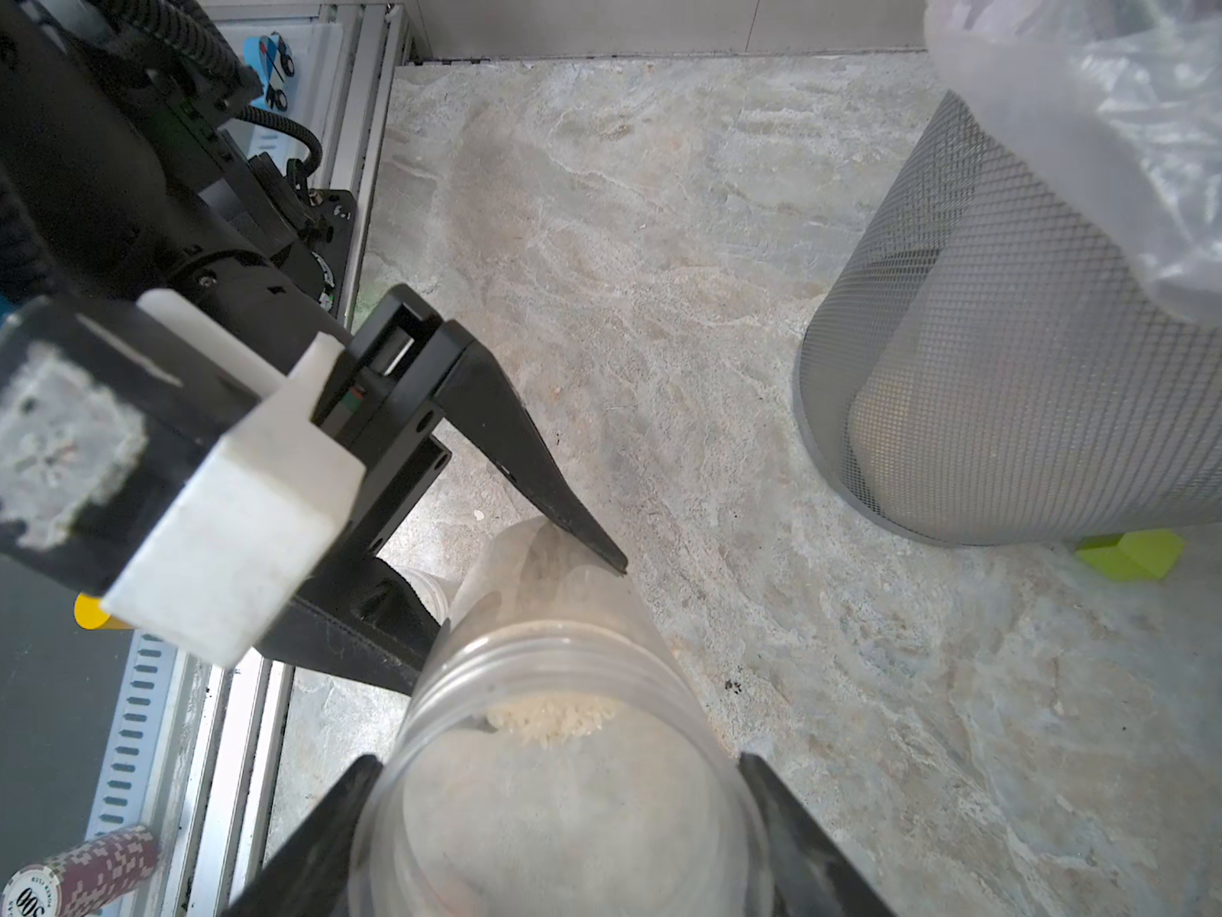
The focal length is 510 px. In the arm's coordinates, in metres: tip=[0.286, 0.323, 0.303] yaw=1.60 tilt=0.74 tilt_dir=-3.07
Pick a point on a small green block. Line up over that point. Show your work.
Small green block: at (1137, 555)
Spot straight below the gripper: (564, 677)
Offset right in the picture ~ 0.370 m
Offset up in the picture ~ 0.074 m
Picture right, in the arm's axes = (cos(yaw), sin(yaw)) = (cos(1.60), sin(1.60)) = (-0.029, 1.000)
Picture up, in the arm's axes = (-sin(yaw), cos(yaw)) = (-1.000, -0.029)
Move = offset right * picture right + offset up * picture up = 0.370 * (-0.029, 1.000) + 0.074 * (-1.000, -0.029) = (-0.085, 0.368) m
Target = tip + move = (0.286, 0.323) + (-0.085, 0.368) = (0.201, 0.691) m
Distance to move = sqrt((-0.085)**2 + 0.368**2) = 0.378 m
Lined up to begin with (within 0.02 m)? 0.378 >= 0.02, so no
